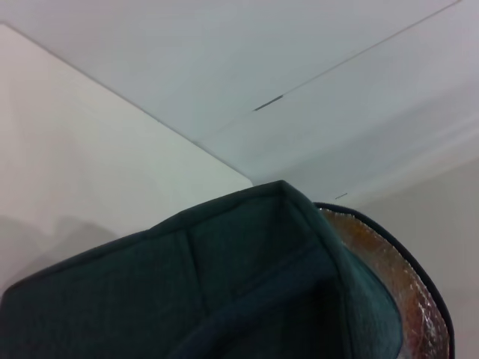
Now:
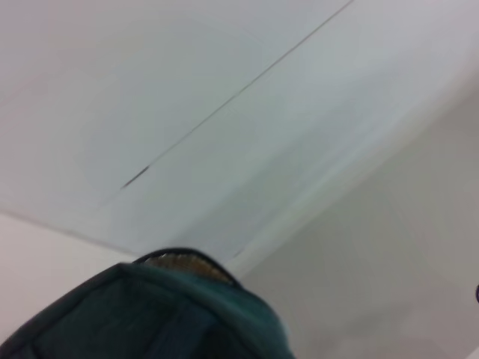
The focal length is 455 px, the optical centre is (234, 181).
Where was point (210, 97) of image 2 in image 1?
[371, 33]
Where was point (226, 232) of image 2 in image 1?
[335, 175]
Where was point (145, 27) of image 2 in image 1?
out of view
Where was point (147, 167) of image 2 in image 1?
[283, 96]
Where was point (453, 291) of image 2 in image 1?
out of view
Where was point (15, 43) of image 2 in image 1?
out of view
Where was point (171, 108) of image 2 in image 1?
[327, 38]
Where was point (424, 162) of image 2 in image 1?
out of view
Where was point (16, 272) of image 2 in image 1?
[149, 175]
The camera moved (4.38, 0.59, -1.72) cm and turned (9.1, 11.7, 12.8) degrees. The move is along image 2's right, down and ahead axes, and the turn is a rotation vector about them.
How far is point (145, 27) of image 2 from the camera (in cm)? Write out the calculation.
In image 1: out of view, so can't triangulate
Depth by eye ~ 42.5 cm
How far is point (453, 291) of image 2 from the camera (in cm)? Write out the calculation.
In image 1: out of view, so can't triangulate
Depth by eye ~ 131.7 cm
